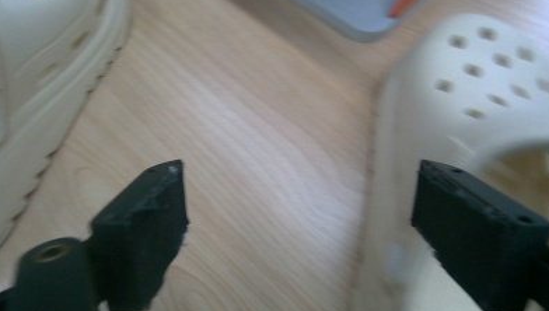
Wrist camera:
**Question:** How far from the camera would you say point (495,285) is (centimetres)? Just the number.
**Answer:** 6.4

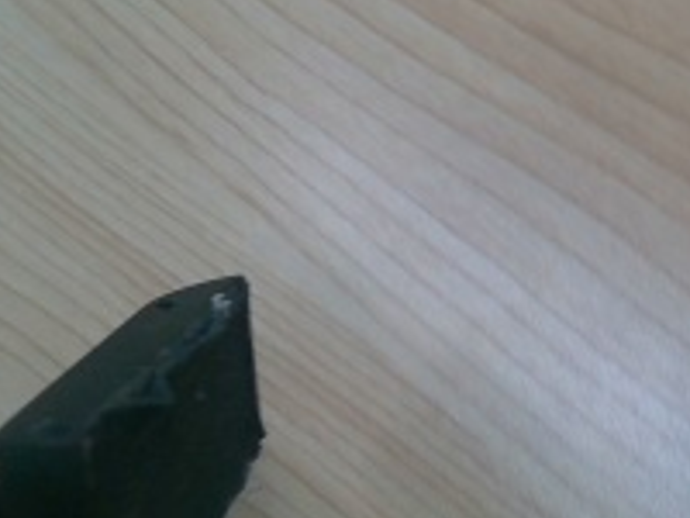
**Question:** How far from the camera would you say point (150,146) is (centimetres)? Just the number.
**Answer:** 16.3

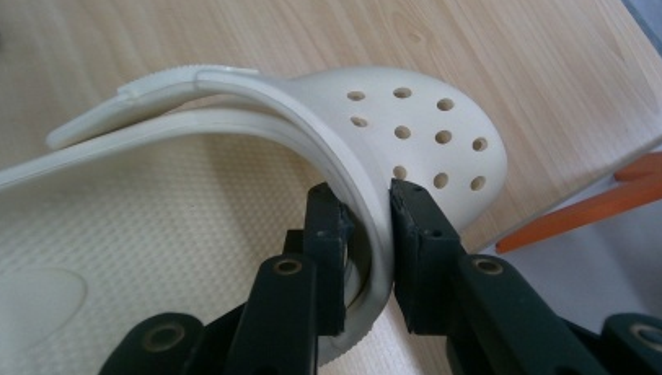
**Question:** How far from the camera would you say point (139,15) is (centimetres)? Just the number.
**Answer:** 22.1

